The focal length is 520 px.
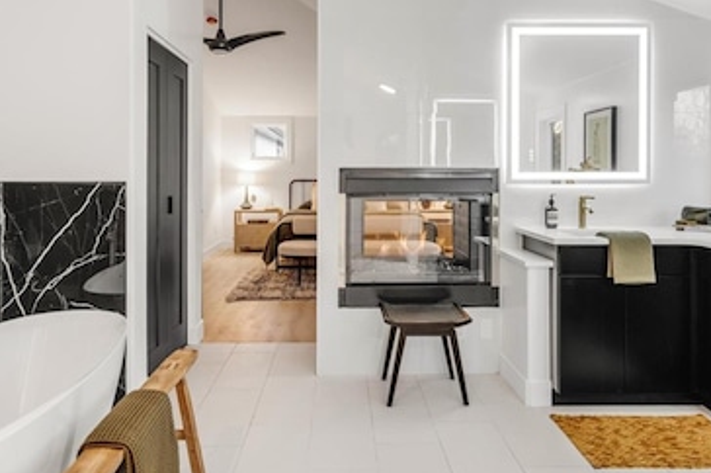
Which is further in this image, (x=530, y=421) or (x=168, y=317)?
(x=168, y=317)

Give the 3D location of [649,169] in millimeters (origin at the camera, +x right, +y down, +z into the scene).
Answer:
(1907, -455, 3415)

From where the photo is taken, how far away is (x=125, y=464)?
1.44m

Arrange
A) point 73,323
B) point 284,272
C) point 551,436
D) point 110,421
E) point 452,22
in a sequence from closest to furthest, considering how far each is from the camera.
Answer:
point 110,421, point 73,323, point 551,436, point 452,22, point 284,272

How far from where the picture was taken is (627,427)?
2.80 m

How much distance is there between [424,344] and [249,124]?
244 inches

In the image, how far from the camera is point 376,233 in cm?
342

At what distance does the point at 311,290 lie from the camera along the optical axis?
573 centimetres

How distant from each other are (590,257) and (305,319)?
2.55m

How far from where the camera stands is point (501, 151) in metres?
3.36

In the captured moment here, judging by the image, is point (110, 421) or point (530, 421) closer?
point (110, 421)

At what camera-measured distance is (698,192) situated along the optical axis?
344cm

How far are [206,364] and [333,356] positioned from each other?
888 mm

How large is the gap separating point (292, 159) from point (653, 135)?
243 inches

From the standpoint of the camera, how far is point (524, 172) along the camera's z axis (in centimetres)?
341

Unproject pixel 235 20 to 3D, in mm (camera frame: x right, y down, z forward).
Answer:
(-1519, -2729, 6265)

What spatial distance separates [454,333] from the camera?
3053 mm

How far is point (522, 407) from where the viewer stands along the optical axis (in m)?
3.02

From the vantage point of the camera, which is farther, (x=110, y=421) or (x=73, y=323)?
(x=73, y=323)

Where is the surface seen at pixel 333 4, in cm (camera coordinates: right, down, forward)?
(-15, -147, 316)

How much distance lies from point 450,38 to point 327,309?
1911 mm

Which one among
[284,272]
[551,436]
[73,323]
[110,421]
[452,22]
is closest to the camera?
[110,421]

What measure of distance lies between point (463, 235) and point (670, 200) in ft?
4.47
